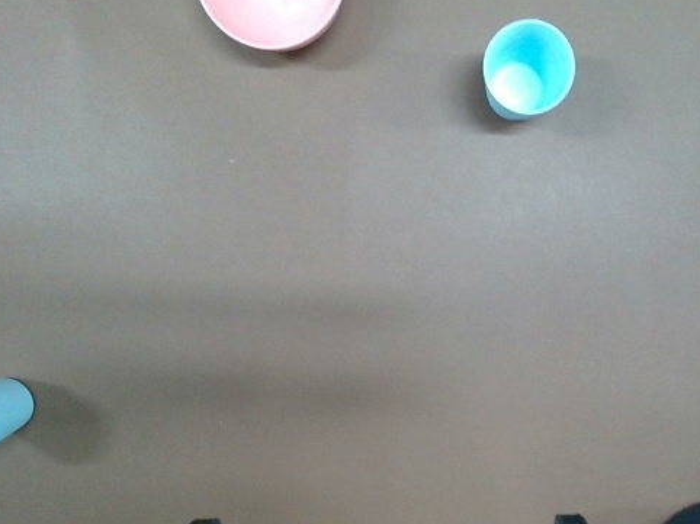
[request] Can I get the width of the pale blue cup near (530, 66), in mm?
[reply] 88 mm
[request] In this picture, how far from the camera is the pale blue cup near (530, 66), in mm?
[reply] 545 mm
